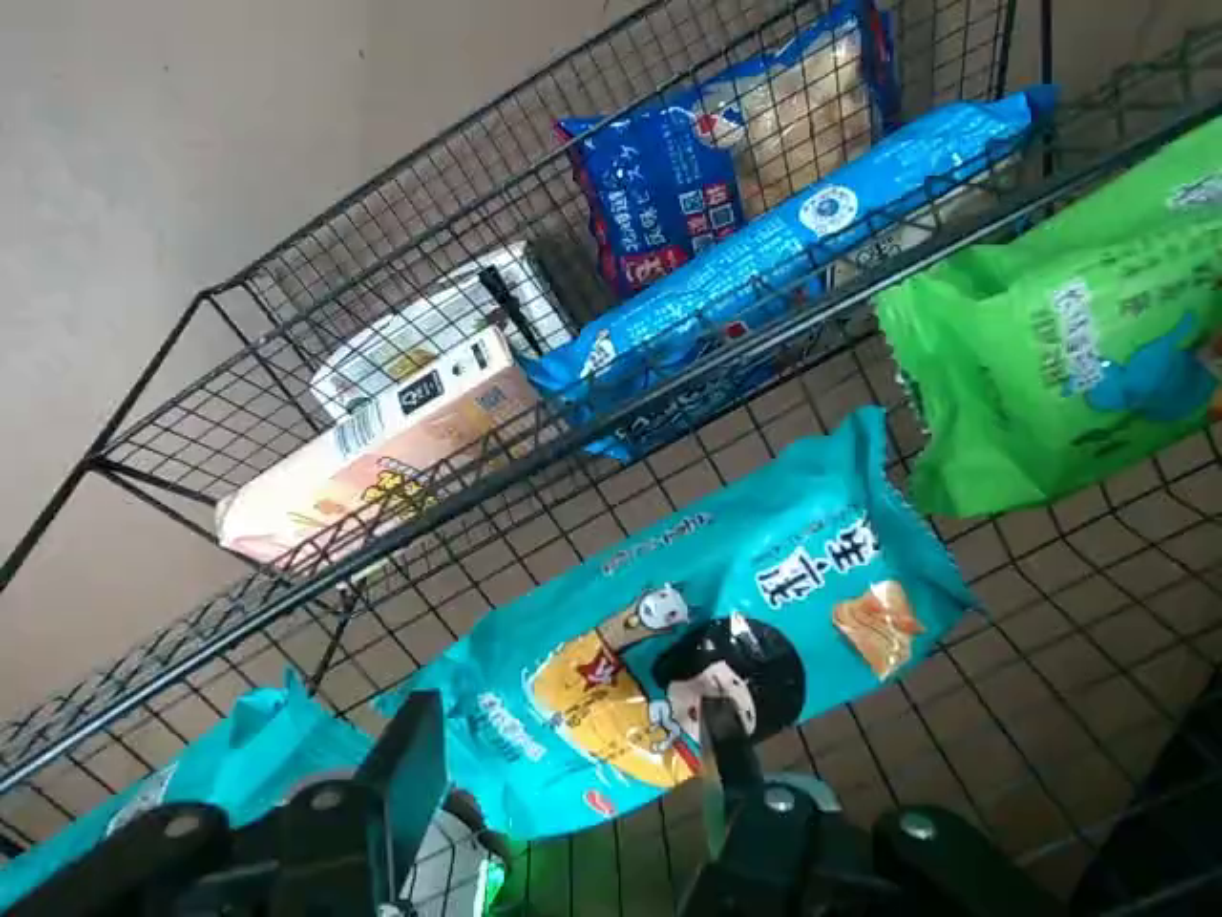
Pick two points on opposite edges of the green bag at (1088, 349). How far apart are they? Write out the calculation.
Real size ≈ 4.6 cm
Edges: (1029, 234), (1144, 456)
Apparent size = √((1144 - 1029)² + (456 - 234)²) = 250 px
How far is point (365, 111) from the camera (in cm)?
44.9
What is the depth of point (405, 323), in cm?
45.8
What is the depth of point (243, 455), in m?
0.530
